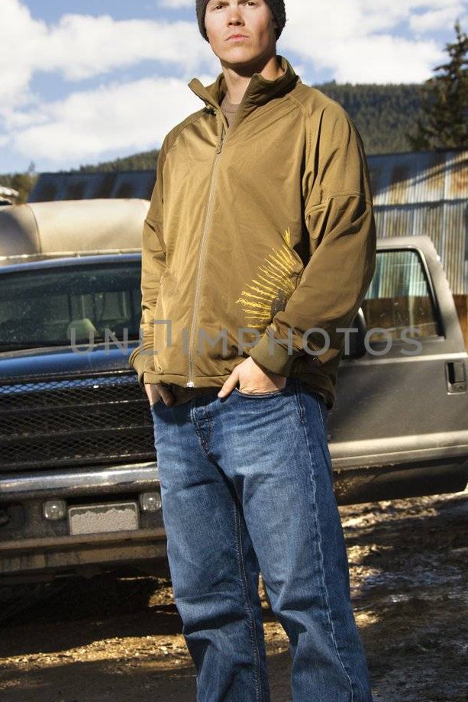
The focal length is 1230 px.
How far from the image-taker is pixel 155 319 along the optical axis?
308cm

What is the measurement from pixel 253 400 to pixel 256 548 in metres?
0.36

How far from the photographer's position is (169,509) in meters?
3.03

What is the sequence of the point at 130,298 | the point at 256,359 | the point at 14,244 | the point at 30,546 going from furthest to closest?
1. the point at 14,244
2. the point at 130,298
3. the point at 30,546
4. the point at 256,359

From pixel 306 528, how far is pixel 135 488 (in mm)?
2993

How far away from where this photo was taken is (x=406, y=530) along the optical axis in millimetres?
8513

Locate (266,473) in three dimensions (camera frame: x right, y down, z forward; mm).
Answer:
(76, 283, 2835)

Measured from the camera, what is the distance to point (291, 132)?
2871 mm

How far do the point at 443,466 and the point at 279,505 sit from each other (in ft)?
13.3

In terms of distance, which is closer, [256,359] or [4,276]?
[256,359]

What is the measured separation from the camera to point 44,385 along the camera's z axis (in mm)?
5841

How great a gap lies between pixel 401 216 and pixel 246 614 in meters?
26.4

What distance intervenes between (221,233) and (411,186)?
2726 cm

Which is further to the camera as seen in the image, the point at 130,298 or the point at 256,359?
the point at 130,298

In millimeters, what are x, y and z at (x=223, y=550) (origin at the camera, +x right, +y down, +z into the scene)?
(-26, 483, 2984)

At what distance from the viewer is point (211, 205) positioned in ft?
9.54

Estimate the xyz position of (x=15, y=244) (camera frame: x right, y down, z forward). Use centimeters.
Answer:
(-291, -142, 1637)

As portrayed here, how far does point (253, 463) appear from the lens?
2846 mm

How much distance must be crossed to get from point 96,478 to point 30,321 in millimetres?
1545

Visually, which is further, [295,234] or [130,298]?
[130,298]

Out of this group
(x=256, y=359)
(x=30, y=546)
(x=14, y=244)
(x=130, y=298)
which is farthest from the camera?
(x=14, y=244)

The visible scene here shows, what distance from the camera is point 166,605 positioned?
7.05 metres

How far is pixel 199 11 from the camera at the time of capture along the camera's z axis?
3.08m
